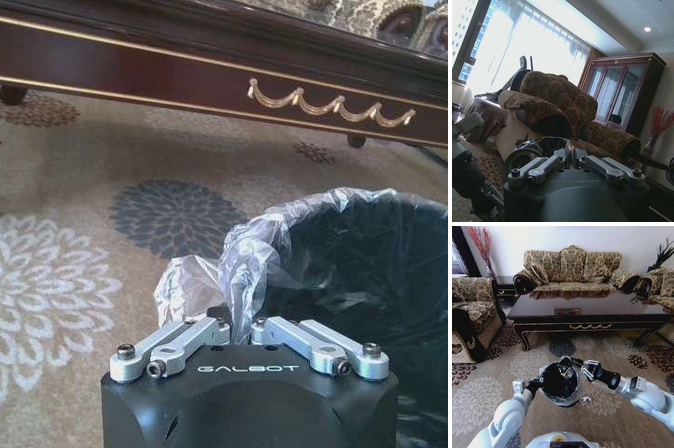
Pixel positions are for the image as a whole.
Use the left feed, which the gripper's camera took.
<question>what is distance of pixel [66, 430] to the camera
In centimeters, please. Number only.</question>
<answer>46.8</answer>
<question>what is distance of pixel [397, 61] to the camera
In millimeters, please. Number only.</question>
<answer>755</answer>
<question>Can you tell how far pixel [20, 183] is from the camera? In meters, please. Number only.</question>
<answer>0.872</answer>
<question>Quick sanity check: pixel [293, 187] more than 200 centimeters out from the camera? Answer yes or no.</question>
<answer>No</answer>
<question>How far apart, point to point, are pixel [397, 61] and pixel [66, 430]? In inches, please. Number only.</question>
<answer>34.3</answer>
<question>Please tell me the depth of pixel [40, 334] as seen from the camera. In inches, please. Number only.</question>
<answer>22.4</answer>
